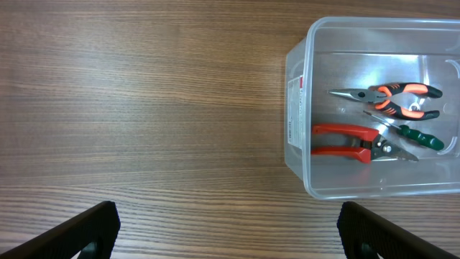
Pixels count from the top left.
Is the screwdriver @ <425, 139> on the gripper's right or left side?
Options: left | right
right
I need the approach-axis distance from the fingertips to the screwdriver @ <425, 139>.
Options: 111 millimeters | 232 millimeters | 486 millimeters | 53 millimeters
232 millimeters
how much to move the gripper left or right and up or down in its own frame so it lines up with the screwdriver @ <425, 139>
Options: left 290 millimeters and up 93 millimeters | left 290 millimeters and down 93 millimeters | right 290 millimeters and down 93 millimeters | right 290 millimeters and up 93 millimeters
right 290 millimeters and down 93 millimeters
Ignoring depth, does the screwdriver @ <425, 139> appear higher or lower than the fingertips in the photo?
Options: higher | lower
higher
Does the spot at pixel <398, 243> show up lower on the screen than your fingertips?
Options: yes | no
yes
